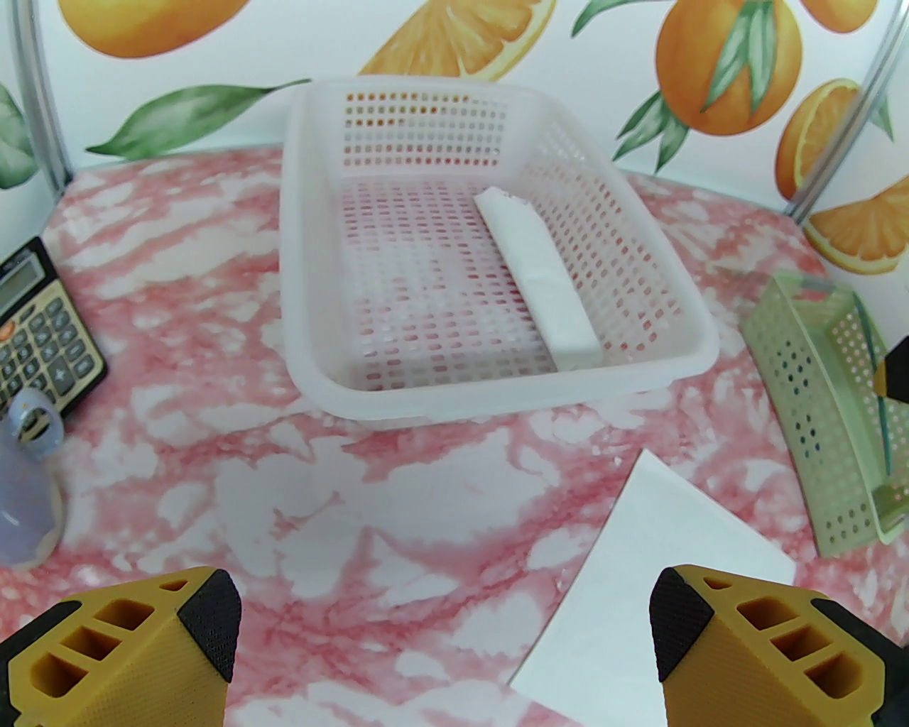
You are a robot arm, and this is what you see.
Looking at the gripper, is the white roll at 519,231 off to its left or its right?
Going by the photo, right.
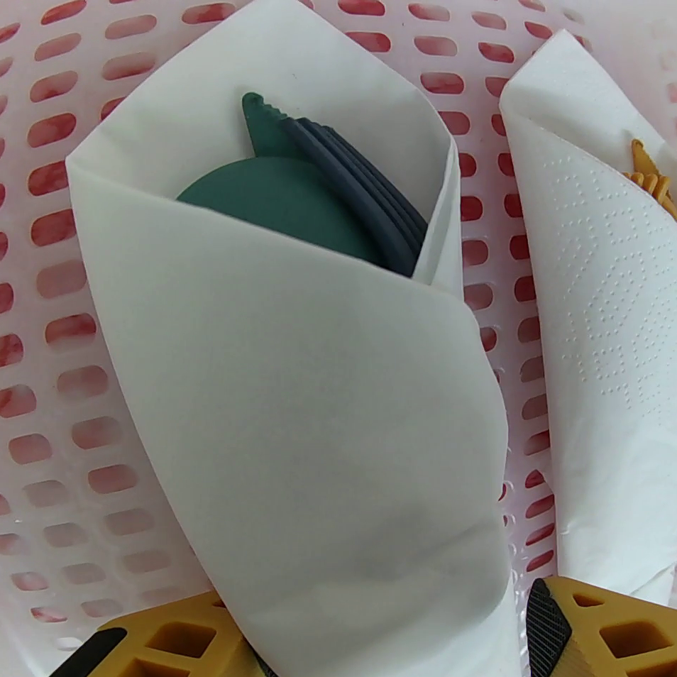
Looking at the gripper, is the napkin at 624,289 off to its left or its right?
Going by the photo, right.
